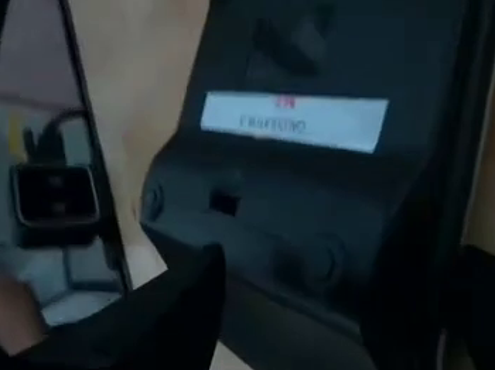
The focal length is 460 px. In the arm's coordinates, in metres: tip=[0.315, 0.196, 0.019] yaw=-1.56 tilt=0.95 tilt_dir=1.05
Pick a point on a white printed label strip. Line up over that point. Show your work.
White printed label strip: at (337, 123)
Going straight down, the gripper lands at: (340, 262)
Gap right in the picture ≈ 0.002 m
Gap up in the picture ≈ 0.032 m
Picture right, in the arm's axes = (cos(yaw), sin(yaw)) = (cos(-1.56), sin(-1.56)) = (0.011, -1.000)
Picture up, in the arm's axes = (-sin(yaw), cos(yaw)) = (1.000, 0.011)
Move = gap right · picture right + gap up · picture up = 0.002 · (0.011, -1.000) + 0.032 · (1.000, 0.011) = (0.032, -0.002) m
Goal = tip + move = (0.315, 0.196) + (0.032, -0.002) = (0.347, 0.194) m
Length of the move = √(0.032² + (-0.002)²) = 0.032 m
Lined up before the move (within 0.02 m)? 0.032 ≥ 0.02, so no
